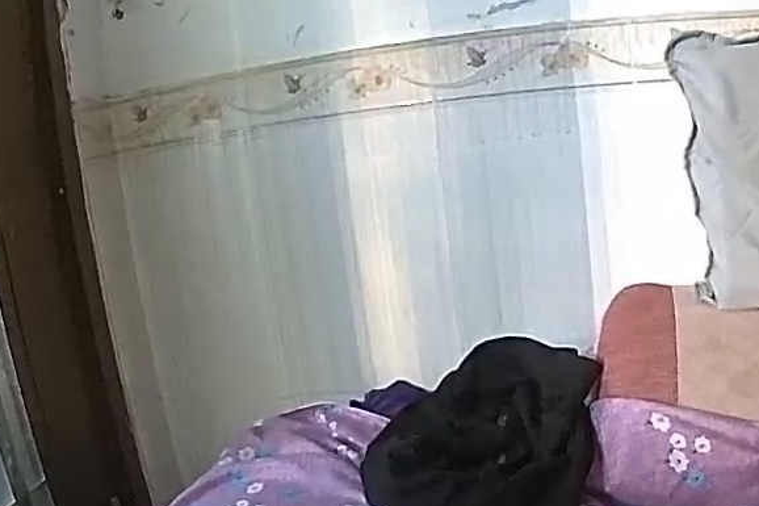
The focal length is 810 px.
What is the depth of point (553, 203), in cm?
119.4
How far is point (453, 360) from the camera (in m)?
1.304
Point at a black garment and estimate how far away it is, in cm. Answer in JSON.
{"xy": [485, 460], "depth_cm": 94.5}
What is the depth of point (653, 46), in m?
1.097
